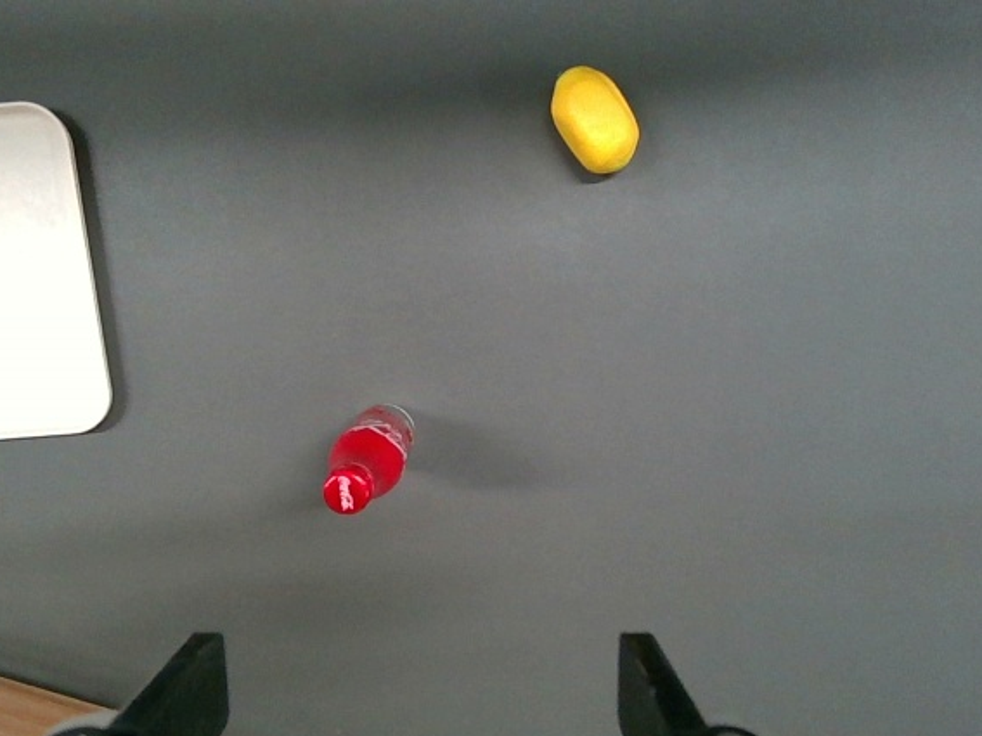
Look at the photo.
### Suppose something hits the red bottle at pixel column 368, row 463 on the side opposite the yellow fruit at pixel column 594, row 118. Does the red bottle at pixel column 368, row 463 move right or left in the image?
right

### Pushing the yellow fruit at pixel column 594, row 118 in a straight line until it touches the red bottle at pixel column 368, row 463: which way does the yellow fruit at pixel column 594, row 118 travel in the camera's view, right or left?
left

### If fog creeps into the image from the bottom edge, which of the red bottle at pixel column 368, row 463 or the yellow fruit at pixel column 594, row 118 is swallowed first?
the red bottle

